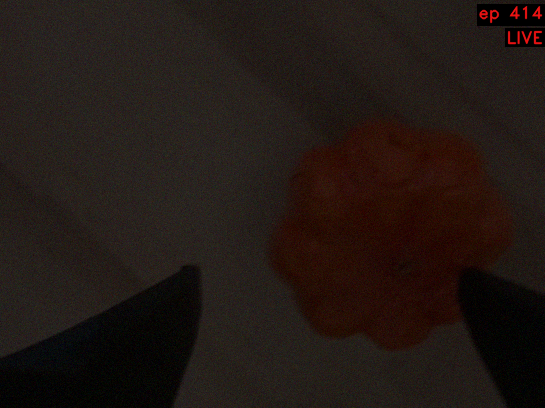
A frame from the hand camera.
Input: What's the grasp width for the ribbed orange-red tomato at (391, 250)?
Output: About 65 mm
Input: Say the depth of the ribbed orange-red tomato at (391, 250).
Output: About 113 mm
